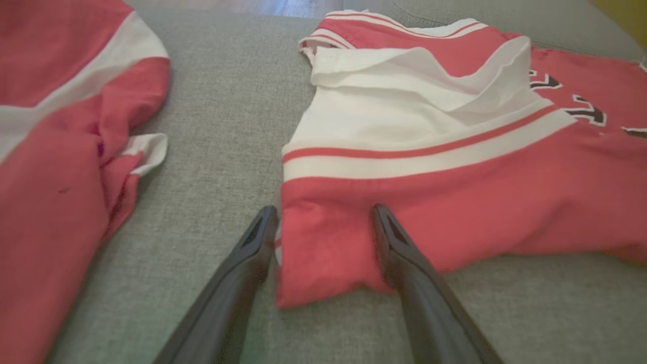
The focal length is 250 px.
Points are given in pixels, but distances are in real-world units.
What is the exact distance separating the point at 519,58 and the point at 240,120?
0.147 m

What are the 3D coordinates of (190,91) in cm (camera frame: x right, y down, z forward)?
(-6.7, -5.2, 12.4)

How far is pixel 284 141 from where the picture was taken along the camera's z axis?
0.367ft

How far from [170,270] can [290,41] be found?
0.154m

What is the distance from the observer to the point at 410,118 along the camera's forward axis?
0.129 m

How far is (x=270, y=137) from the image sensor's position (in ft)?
0.368

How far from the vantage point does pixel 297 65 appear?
147 mm

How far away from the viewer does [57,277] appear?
0.070 metres

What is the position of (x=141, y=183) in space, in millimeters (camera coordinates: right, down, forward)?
(-70, -4, 94)

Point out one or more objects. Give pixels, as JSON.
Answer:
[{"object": "red garment", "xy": [480, 212]}]

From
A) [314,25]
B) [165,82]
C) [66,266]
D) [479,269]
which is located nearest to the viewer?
[66,266]

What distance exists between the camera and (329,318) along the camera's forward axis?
0.078m

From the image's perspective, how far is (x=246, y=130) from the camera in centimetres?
11.3

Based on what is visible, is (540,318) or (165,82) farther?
(165,82)

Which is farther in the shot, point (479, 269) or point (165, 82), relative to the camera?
point (165, 82)

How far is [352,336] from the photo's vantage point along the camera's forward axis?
0.247ft

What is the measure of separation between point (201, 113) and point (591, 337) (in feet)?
0.594
